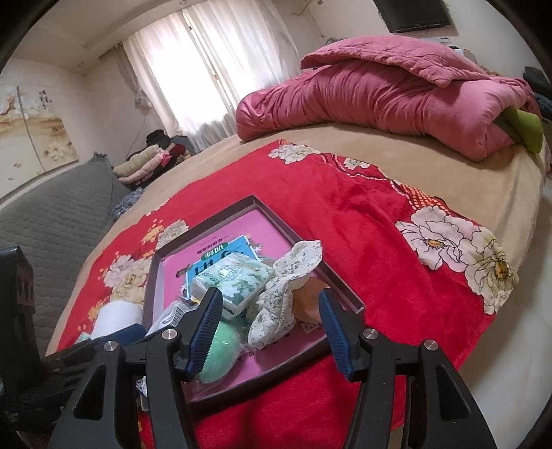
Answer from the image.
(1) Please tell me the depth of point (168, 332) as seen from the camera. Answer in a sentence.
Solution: The distance from the camera to point (168, 332) is 0.07 m.
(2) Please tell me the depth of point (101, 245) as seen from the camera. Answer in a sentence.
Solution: The distance from the camera to point (101, 245) is 0.83 m.
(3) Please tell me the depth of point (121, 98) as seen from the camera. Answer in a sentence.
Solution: The distance from the camera to point (121, 98) is 1.87 m.
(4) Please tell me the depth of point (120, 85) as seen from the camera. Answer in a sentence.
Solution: The distance from the camera to point (120, 85) is 1.77 m.
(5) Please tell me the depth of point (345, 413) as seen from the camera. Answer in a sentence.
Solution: The distance from the camera to point (345, 413) is 0.10 m.
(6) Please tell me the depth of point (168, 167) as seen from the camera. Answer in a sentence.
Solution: The distance from the camera to point (168, 167) is 1.77 m.
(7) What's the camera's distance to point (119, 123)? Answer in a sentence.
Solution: In this image, the depth of point (119, 123) is roughly 2.01 m.
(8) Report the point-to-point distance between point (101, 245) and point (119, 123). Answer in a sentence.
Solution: The direct distance between point (101, 245) and point (119, 123) works out to 2.30 m.
